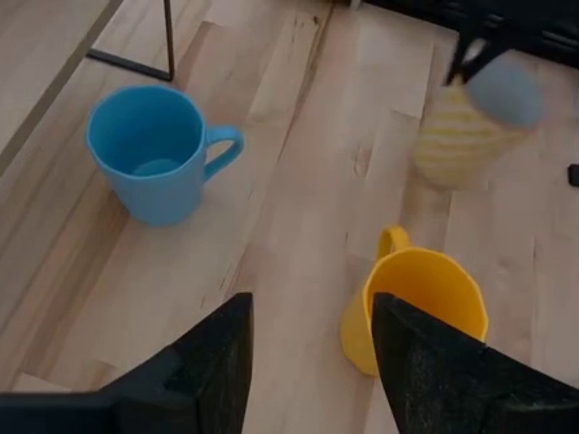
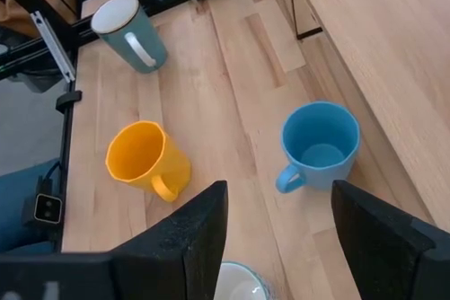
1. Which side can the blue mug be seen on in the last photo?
right
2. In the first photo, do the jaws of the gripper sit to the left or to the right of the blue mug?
right
